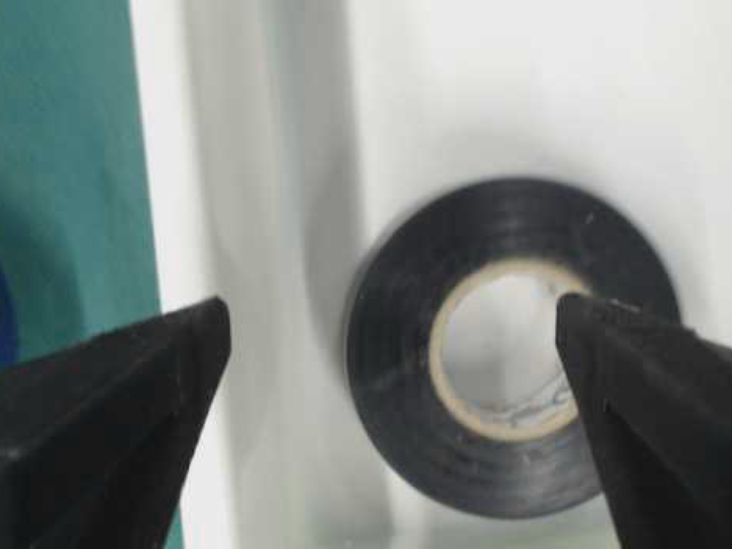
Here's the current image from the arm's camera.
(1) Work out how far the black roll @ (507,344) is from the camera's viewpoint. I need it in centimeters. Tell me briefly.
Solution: From the lens, the black roll @ (507,344) is about 22.5 cm away.
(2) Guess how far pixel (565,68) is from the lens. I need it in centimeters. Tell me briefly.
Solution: The estimated depth of pixel (565,68) from the camera is 22.5 cm.
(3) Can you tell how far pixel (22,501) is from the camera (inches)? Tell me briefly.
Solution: From the lens, pixel (22,501) is about 3.6 in away.
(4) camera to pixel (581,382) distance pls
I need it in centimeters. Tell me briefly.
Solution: Pixel (581,382) is at a depth of 14.3 cm.
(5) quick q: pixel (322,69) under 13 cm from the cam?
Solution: nope
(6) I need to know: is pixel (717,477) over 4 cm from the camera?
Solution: yep
